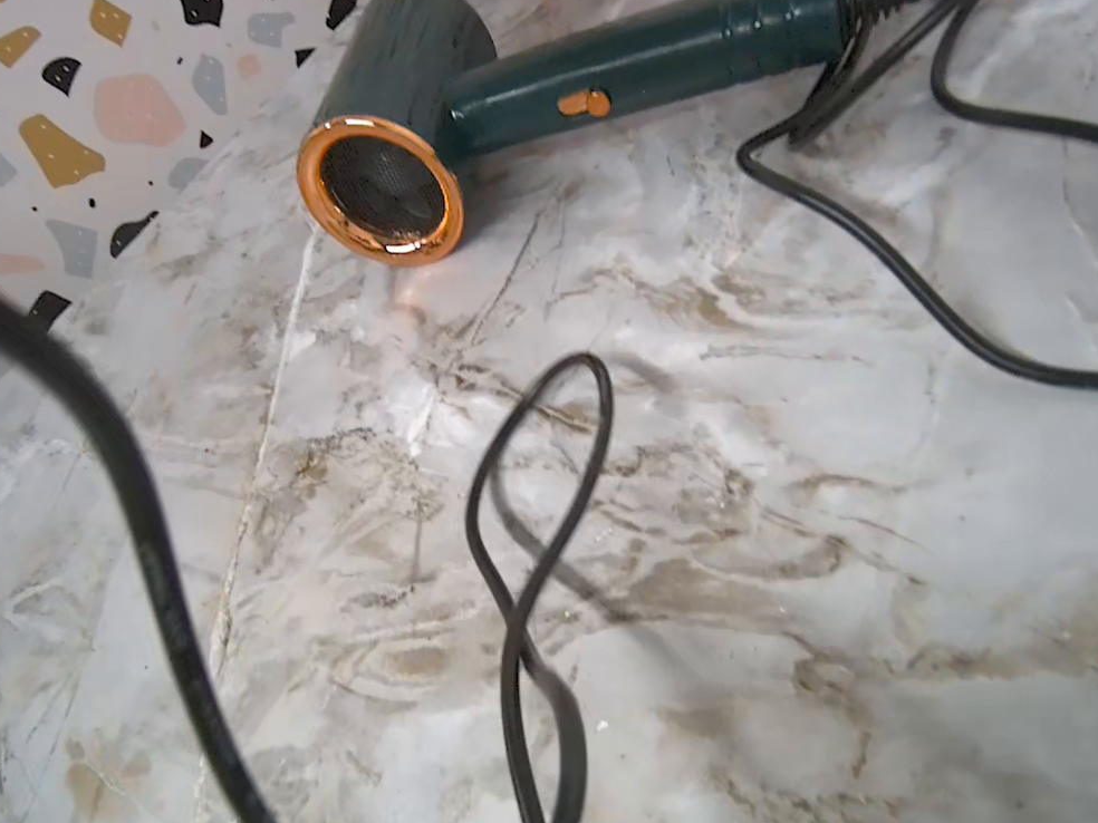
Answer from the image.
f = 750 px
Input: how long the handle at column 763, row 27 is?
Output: 6.4 inches
